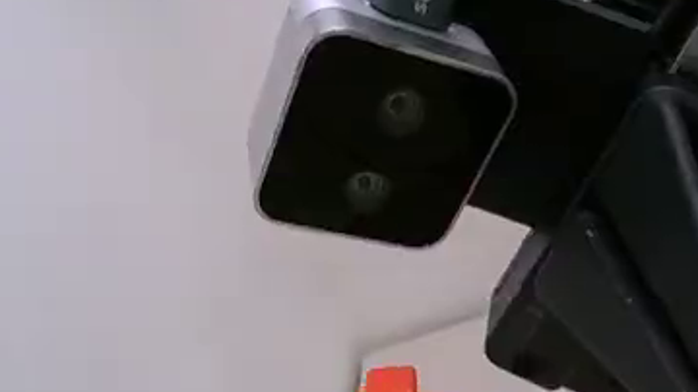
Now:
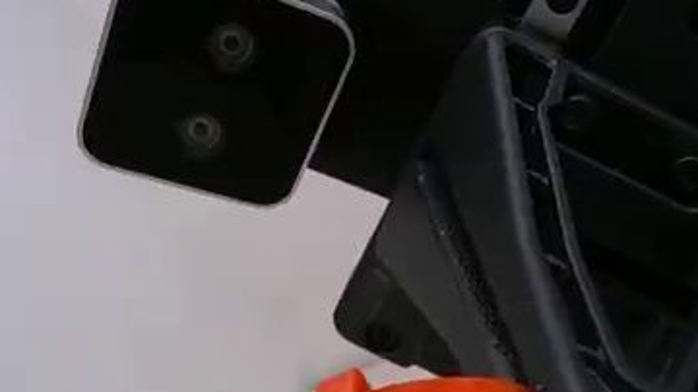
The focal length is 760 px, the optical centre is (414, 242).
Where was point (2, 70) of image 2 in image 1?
[88, 20]
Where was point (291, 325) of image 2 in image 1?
[351, 283]
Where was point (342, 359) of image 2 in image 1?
[398, 320]
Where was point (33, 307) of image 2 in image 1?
[112, 248]
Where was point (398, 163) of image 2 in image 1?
moved
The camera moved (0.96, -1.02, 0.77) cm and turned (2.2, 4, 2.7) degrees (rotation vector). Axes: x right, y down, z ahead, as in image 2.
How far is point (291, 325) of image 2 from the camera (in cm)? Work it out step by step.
In image 1: (351, 283)
Lens distortion: small
Without the rotation = (351, 283) rotated by (-2.2, -4, -2.7) degrees = (300, 317)
Parallax in x = 300 - 291 = 9 px, too small to triangulate
Depth by eye: about 104.2 cm
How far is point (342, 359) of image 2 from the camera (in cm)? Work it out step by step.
In image 1: (398, 320)
Lens distortion: small
Without the rotation = (398, 320) rotated by (-2.2, -4, -2.7) degrees = (349, 352)
Parallax in x = 349 - 342 = 7 px, too small to triangulate
Depth by eye: about 107.4 cm
